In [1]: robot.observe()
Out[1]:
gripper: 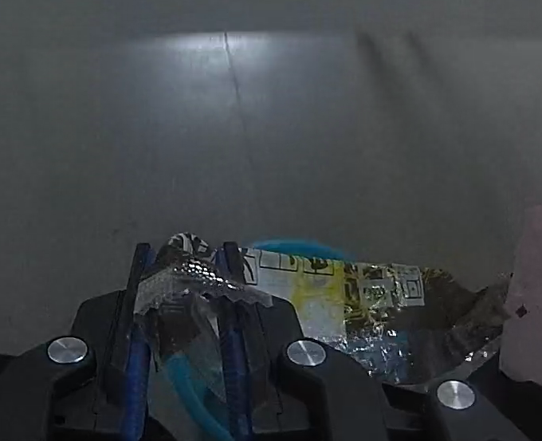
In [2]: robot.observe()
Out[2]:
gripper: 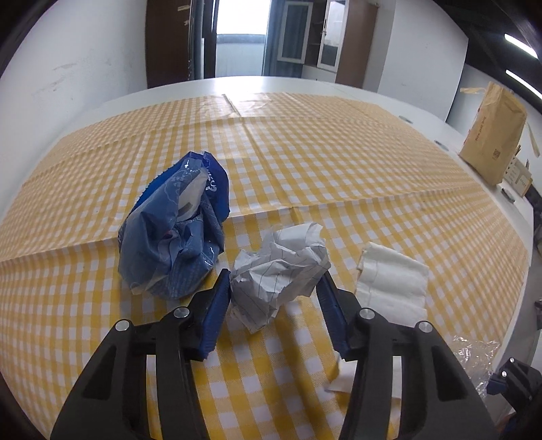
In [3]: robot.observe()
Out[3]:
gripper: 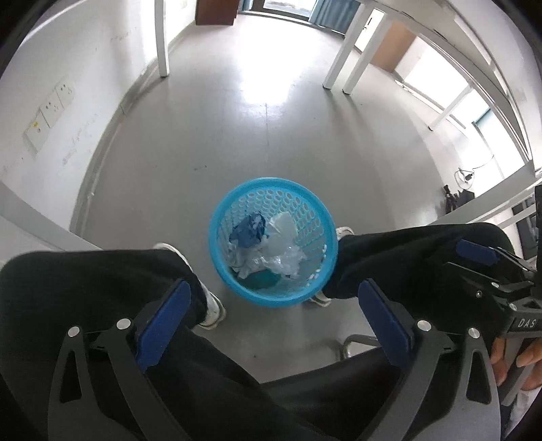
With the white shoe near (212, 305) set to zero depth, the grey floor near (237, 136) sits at 31.4 cm.
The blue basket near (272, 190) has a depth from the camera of 47.3 cm.
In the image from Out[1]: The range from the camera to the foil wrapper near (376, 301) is 18.6 cm.
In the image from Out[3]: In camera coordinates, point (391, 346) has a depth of 6.8 cm.
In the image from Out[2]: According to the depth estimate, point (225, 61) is 248.3 cm from the camera.
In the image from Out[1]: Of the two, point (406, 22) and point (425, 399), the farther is point (406, 22).
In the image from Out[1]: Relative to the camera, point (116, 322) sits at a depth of 8.7 cm.
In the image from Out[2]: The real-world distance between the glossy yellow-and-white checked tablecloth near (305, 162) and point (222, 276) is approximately 21.3 cm.
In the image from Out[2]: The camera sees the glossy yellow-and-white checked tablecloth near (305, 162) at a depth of 27.6 cm.
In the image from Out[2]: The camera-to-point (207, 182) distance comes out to 12.8 cm.
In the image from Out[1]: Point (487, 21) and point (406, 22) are 3.3 cm apart.
